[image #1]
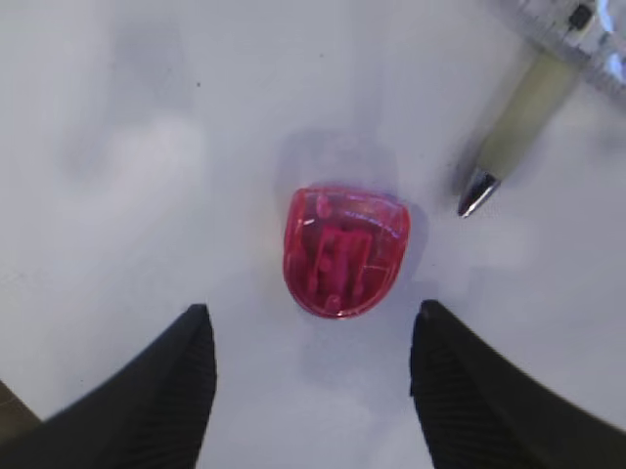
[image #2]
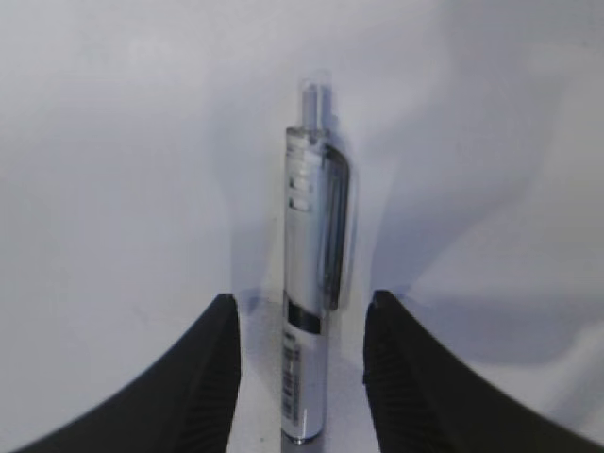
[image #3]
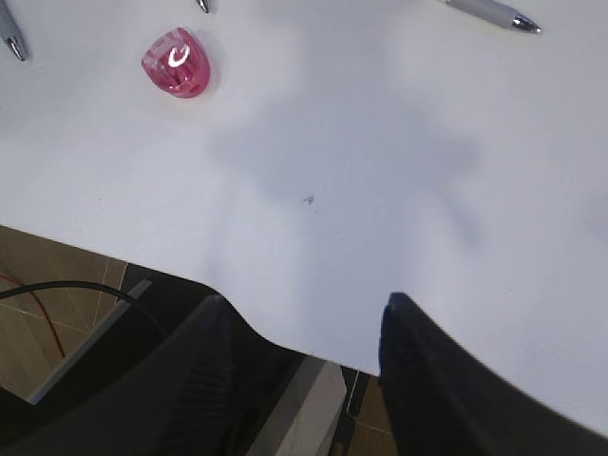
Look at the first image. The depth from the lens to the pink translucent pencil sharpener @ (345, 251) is 14.5cm.
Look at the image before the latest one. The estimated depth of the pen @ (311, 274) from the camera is 11.6cm.
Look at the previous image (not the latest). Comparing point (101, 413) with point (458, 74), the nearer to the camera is point (101, 413).
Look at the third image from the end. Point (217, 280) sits 17.0cm from the camera.
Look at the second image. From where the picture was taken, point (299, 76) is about 11.3cm away.
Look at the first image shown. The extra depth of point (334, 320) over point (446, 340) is 8.1cm.
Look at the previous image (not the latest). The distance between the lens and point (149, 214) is 12.5cm.
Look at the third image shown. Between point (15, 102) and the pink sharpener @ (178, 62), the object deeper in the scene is point (15, 102).
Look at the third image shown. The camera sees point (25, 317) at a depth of 120.1cm.
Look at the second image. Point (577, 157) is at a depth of 11.3cm.
